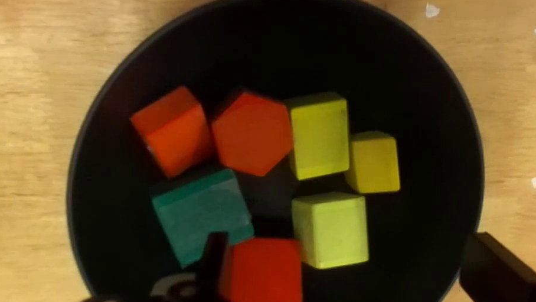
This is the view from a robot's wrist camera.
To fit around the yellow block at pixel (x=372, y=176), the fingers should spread 0.023m.
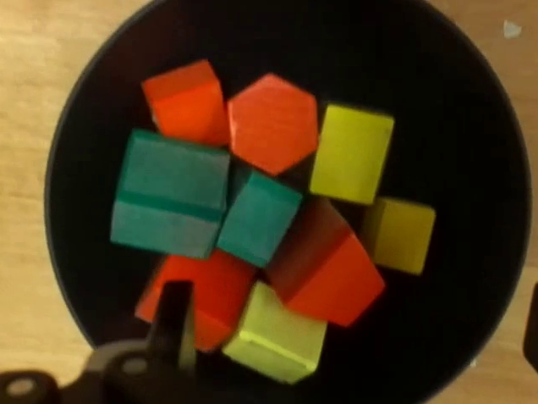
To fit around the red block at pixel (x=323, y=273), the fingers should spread 0.044m.
